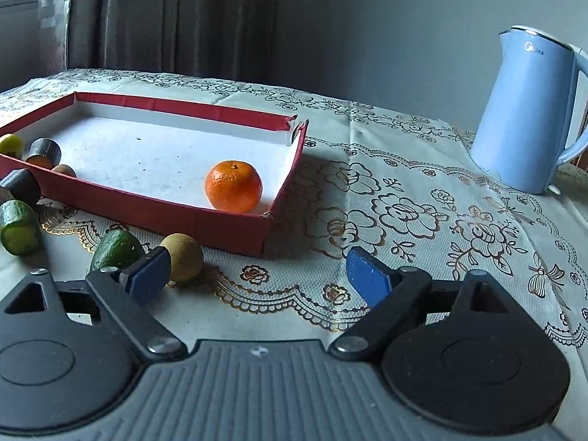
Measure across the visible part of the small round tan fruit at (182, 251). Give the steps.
Actual size ≈ 2.8 cm
Endpoints: (177, 233), (190, 279)
Apparent size = sqrt((190 - 177)^2 + (279 - 233)^2) = 48 px
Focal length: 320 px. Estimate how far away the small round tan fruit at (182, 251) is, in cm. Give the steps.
Distance = focal length * actual size / apparent size = 320 * 2.8 / 48 = 18.7 cm
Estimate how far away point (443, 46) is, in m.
0.86
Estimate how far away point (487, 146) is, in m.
0.39
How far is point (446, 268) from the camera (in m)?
0.21
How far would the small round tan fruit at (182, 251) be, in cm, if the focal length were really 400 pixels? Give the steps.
Distance = focal length * actual size / apparent size = 400 * 2.8 / 48 = 23.3 cm
